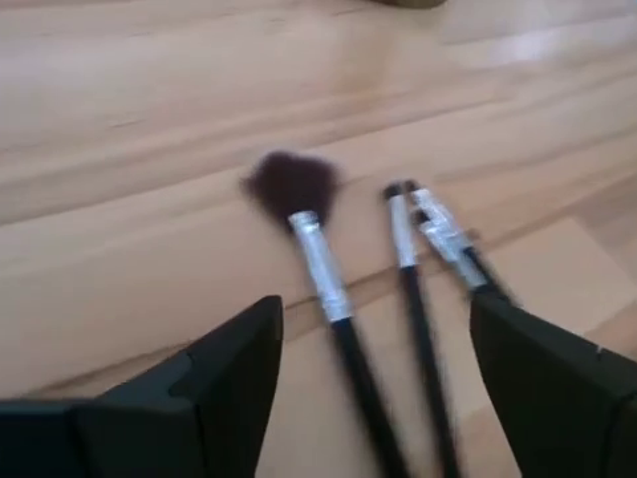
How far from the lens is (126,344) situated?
0.130m

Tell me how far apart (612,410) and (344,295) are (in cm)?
10.0

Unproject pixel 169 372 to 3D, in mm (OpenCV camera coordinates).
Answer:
(-23, 21, 68)

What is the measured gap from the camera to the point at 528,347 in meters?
0.077

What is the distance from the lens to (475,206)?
0.186 meters

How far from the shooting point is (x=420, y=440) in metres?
0.128

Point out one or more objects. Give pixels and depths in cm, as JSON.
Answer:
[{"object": "fluffy-headed brush", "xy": [315, 259], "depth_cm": 15.7}]

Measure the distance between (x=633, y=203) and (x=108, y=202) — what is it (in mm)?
239

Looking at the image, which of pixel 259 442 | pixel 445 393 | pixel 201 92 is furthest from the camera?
pixel 201 92

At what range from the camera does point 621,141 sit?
0.235 meters

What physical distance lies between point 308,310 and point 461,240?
0.236 feet

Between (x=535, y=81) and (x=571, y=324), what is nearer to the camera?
(x=571, y=324)

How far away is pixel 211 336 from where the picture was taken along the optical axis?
0.083m

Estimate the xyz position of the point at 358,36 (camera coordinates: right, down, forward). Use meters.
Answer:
(0.023, -0.115, 0.244)

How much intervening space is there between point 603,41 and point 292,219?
11.40 inches

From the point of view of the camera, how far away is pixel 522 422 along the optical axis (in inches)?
3.18

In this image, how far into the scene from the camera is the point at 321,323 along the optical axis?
144mm

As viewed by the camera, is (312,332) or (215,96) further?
(215,96)
